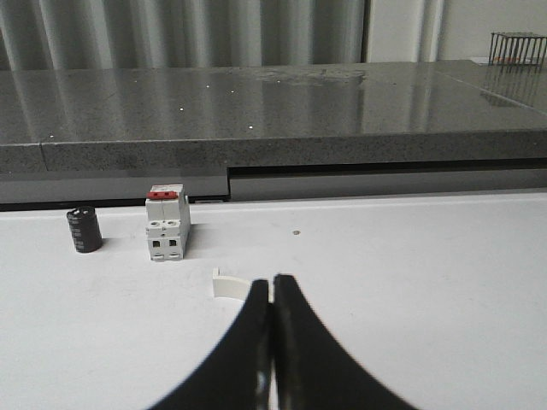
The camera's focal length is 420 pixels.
Q1. From the gripper camera's point of view, where exactly is the black cylinder? Please answer with x, y, z in mm using the axes x forward, y left, z up.
A1. (473, 206, -47)

Q2. Hey, could you tell me where the white breaker sits relative to the gripper camera? Give me x, y, z in mm, with the axes defined as x forward, y left, z up.
A2. (458, 112, -15)

